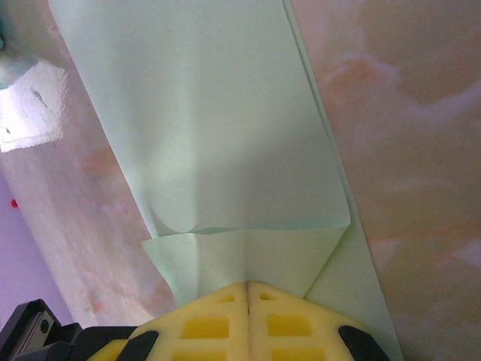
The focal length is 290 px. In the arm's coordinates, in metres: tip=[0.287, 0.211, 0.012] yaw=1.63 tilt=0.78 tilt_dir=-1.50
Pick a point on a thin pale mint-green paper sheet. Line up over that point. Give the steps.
Thin pale mint-green paper sheet: at (198, 84)
Spot straight below the gripper: (253, 291)
Error right in the picture ≈ -0.017 m
Error up in the picture ≈ 0.063 m
Picture right, in the arm's axes = (cos(yaw), sin(yaw)) = (cos(1.63), sin(1.63)) = (-0.059, 0.998)
Picture up, in the arm's axes = (-sin(yaw), cos(yaw)) = (-0.998, -0.059)
Move = error right × picture right + error up × picture up = -0.017 × (-0.059, 0.998) + 0.063 × (-0.998, -0.059) = (-0.062, -0.021) m
Target = tip + move = (0.287, 0.211) + (-0.062, -0.021) = (0.225, 0.190) m
Distance to move = √((-0.062)² + (-0.021)²) = 0.065 m
Lined up before moving (within 0.02 m)? 0.065 ≥ 0.02, so no
